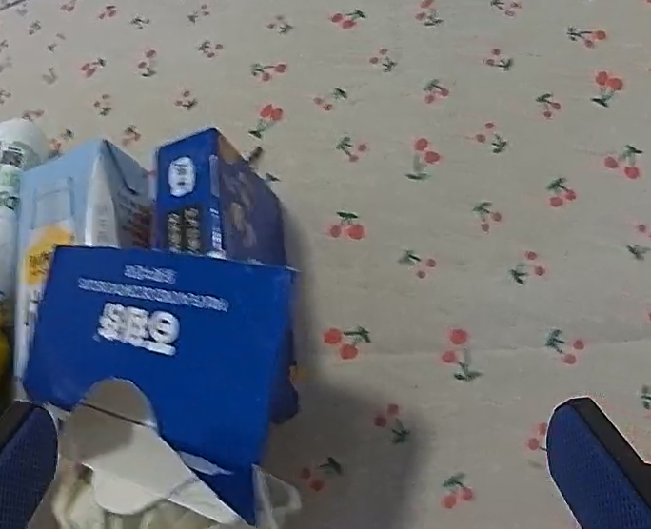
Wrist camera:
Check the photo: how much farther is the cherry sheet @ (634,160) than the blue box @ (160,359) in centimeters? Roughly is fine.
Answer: By about 6 centimeters.
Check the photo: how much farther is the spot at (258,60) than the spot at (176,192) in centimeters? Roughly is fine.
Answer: By about 9 centimeters.
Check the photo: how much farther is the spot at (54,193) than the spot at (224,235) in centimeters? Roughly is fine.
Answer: By about 4 centimeters.
